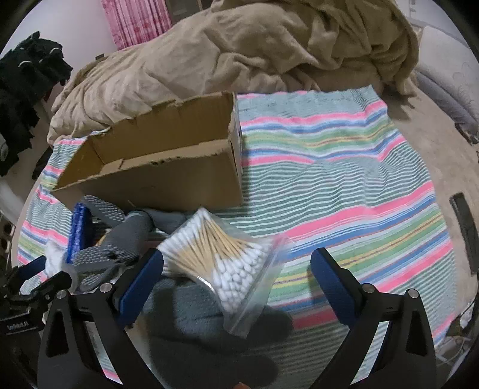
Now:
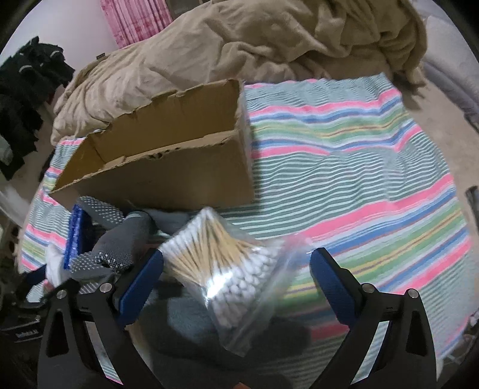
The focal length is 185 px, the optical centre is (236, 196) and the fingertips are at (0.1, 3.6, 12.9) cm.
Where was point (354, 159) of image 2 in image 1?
[335, 168]
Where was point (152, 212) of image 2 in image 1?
[151, 211]
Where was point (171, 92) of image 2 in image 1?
[170, 102]
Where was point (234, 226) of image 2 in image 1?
[230, 225]
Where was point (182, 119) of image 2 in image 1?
[179, 128]
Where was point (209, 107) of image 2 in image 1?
[205, 118]
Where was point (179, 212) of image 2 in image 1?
[176, 213]
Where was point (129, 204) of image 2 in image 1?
[130, 204]
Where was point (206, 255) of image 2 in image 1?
[207, 250]
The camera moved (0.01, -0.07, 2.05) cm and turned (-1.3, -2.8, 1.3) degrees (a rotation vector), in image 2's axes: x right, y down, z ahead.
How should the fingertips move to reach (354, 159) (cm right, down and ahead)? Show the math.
In image 1: (335, 168)
Lens distortion: too large to triangulate
Depth ≈ 16.2 cm
Right of the camera ≈ 12.2 cm
Down from the camera ≈ -3.8 cm
From the fingertips = (right, down, depth) - fingertips = (12.2, -3.8, 16.2) - (0.1, 3.6, 12.9) = (12.1, -7.4, 3.3) cm
Between the fingers? no
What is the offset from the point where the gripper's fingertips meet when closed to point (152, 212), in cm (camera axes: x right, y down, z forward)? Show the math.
In image 1: (151, 211)
Lens distortion: small
With the camera's turn undone = (151, 211) rotated by (1.3, 2.8, -1.3) degrees = (162, 208)
Parallax in x = 162 - 152 = 10 px
Pixels from centre = 162 - 236 = -74 px
Depth = (focal length * move right - pixels from centre * move ahead) / parallax = (185 * 0.01 - (-74) * 2.05) / 10 = (1.85 - (-151.7)) / 10 = 153.55 / 10 = 15.4 cm
Right of the camera ≈ -7.6 cm
Down from the camera ≈ 1.4 cm
From the fingertips = (right, down, depth) - fingertips = (-7.6, 1.4, 15.4) - (0.1, 3.6, 12.9) = (-7.7, -2.2, 2.5) cm
Between the fingers? no
